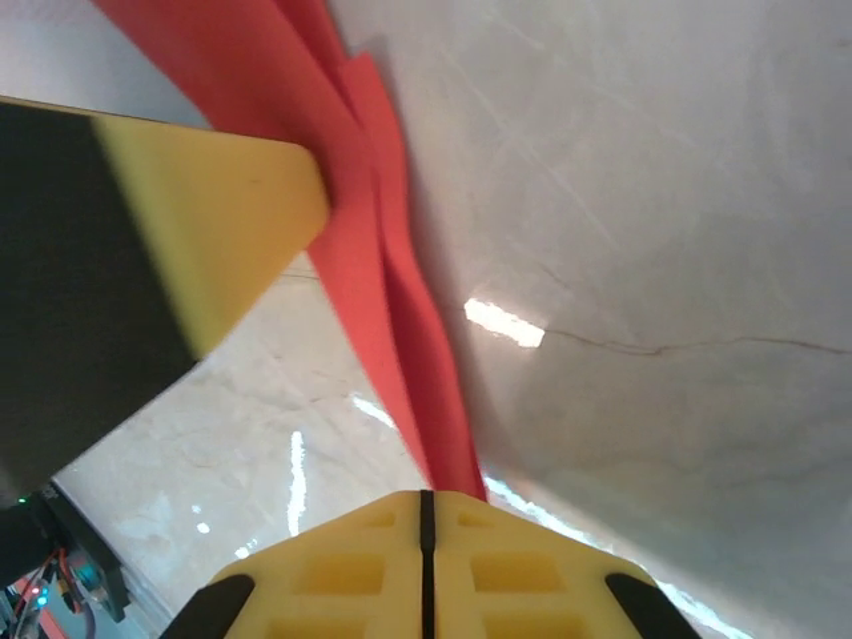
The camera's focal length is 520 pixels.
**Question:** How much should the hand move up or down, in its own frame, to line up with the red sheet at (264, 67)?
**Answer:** 7.2 centimetres up

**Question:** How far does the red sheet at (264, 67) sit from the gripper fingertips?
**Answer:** 8.9 centimetres

